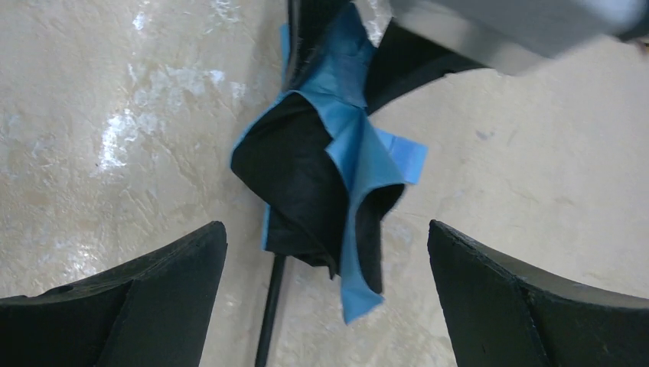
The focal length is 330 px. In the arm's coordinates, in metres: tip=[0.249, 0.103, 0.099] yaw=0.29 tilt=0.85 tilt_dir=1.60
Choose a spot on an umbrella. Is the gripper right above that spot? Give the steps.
Umbrella: at (327, 167)
Spot straight below the gripper: (315, 239)
Offset right in the picture ≈ 0.007 m
Offset up in the picture ≈ 0.037 m
Picture right, in the arm's axes = (cos(yaw), sin(yaw)) = (cos(0.29), sin(0.29)) = (0.958, 0.286)
Picture up, in the arm's axes = (-sin(yaw), cos(yaw)) = (-0.286, 0.958)
Move = offset right × picture right + offset up × picture up = 0.007 × (0.958, 0.286) + 0.037 × (-0.286, 0.958) = (-0.004, 0.037) m
New position = tip + move = (0.249, 0.103) + (-0.004, 0.037) = (0.245, 0.140) m
Distance to move = √((-0.004)² + 0.037²) = 0.037 m
Lined up (within 0.02 m)? 0.037 ≥ 0.02, so no
